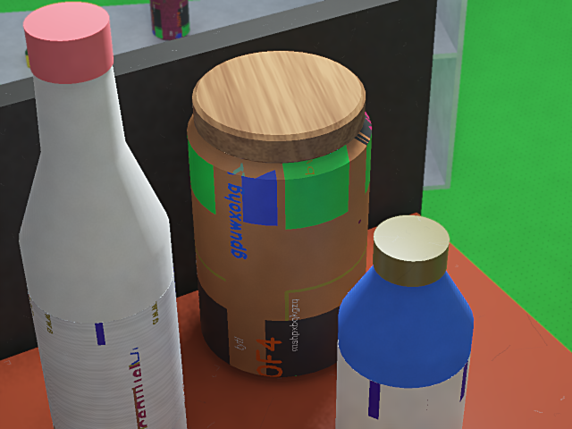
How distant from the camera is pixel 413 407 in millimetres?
475

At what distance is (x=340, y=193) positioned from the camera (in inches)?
20.76

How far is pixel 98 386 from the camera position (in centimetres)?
47.4

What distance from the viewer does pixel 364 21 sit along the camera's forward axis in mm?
619

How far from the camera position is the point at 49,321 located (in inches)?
18.10

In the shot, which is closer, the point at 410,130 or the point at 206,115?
the point at 206,115

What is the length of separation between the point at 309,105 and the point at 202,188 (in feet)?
0.208

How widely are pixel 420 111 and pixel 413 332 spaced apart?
9.56 inches

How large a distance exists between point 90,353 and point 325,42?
23.3 cm

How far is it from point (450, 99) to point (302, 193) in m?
1.363

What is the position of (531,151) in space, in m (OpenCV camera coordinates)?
(0.429, -0.110, 2.016)

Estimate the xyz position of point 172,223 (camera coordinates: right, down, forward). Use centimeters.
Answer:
(-6.2, 0.5, 62.6)

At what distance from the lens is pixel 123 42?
1812 millimetres

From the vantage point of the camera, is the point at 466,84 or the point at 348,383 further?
the point at 466,84

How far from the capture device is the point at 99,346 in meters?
0.460

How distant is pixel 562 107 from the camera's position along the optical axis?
2133 millimetres

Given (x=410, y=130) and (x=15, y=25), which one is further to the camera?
(x=15, y=25)
